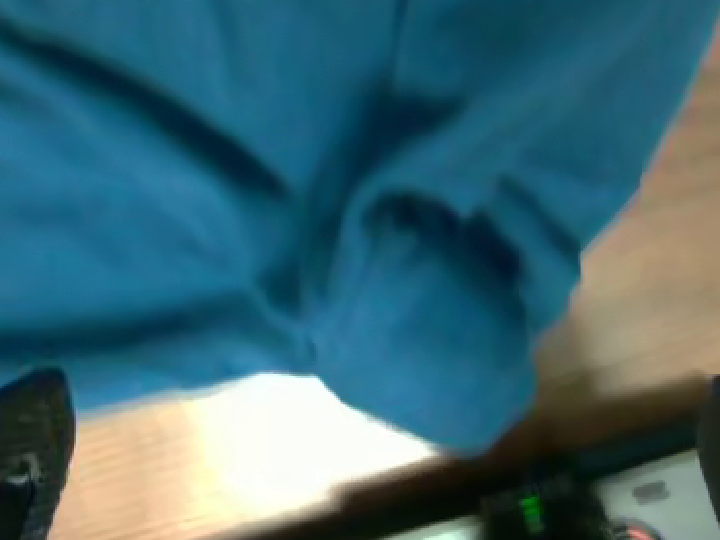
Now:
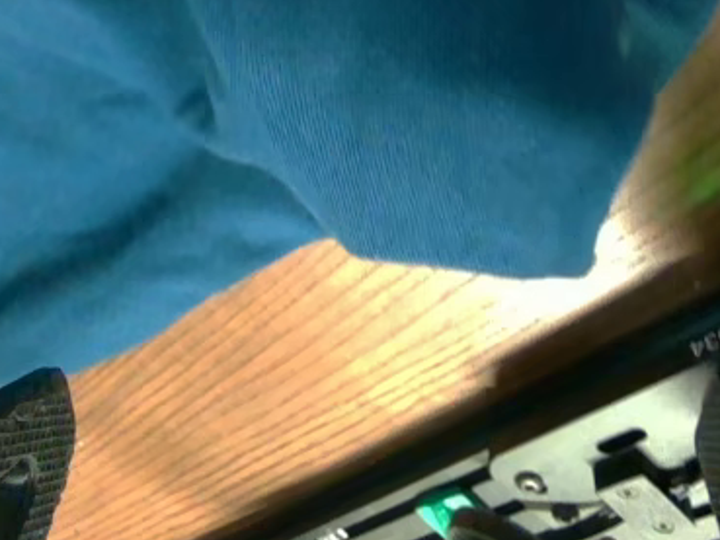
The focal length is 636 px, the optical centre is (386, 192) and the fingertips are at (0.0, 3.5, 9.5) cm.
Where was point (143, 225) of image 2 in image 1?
[158, 331]
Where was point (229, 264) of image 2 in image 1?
[211, 374]
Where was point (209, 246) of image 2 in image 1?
[205, 359]
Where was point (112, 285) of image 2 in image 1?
[109, 364]
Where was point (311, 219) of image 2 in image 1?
[292, 361]
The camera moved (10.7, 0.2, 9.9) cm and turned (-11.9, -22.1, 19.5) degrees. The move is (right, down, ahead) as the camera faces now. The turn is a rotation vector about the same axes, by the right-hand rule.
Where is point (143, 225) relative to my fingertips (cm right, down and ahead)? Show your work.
Same point in image 1: (158, 331)
Lens distortion: small
Corrected for the turn = (158, 331) rotated by (11.9, 22.1, -19.5) degrees = (444, 217)
Shift in x = 444 - 143 = 301 px
Pixels from centre = 444 - 386 = 58 px
Depth = (focal length * move right - pixels from centre * move ahead) / shift = (636 * 10.7 - 58 * 9.9) / 301 = (6805.2 - 574.2) / 301 = 6231 / 301 = 20.7 cm
Right of the camera = (x - centre x) * depth / focal length = (143 - 386) * 20.7 / 636 = -7.9 cm
Down from the camera = (y - centre y) * depth / focal length = (225 - 192) * 20.7 / 636 = 1.1 cm
Offset = (right, down, depth) - fingertips = (-7.9, 1.1, 20.7) - (0.0, 3.5, 9.5) = (-7.9, -2.4, 11.2) cm
Is that point where the fingertips would close? no
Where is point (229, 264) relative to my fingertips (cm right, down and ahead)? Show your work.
Same point in image 1: (211, 374)
Lens distortion: small
Corrected for the turn = (211, 374) rotated by (11.9, 22.1, -19.5) degrees = (504, 241)
Shift in x = 504 - 229 = 275 px
Pixels from centre = 504 - 386 = 118 px
Depth = (focal length * move right - pixels from centre * move ahead) / shift = (636 * 10.7 - 118 * 9.9) / 275 = (6805.2 - 1168.2) / 275 = 5637 / 275 = 20.5 cm
Right of the camera = (x - centre x) * depth / focal length = (229 - 386) * 20.5 / 636 = -5.1 cm
Down from the camera = (y - centre y) * depth / focal length = (264 - 192) * 20.5 / 636 = 2.3 cm
Offset = (right, down, depth) - fingertips = (-5.1, 2.3, 20.5) - (0.0, 3.5, 9.5) = (-5.1, -1.2, 11.0) cm
Is that point where the fingertips would close? no
